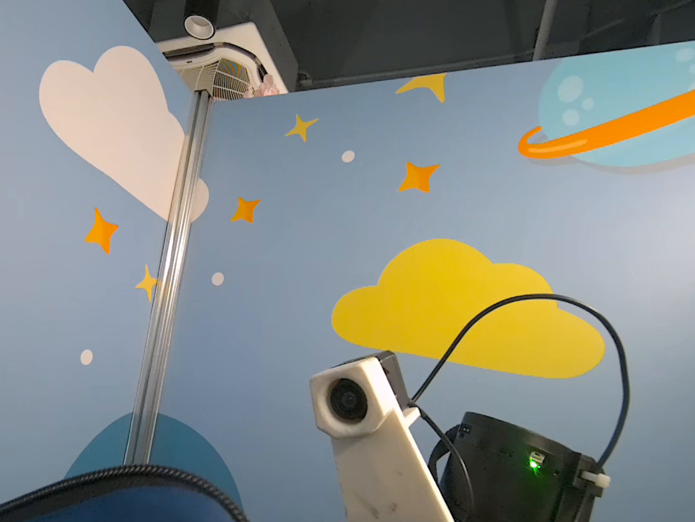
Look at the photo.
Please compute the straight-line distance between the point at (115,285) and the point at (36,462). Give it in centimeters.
about 27 cm

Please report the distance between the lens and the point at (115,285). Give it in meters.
about 0.62 m

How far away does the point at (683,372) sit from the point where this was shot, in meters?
about 0.62 m

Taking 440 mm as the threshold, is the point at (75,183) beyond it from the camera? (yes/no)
yes

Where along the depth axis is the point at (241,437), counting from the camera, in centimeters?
about 67 cm

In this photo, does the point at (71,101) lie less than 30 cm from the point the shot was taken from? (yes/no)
no

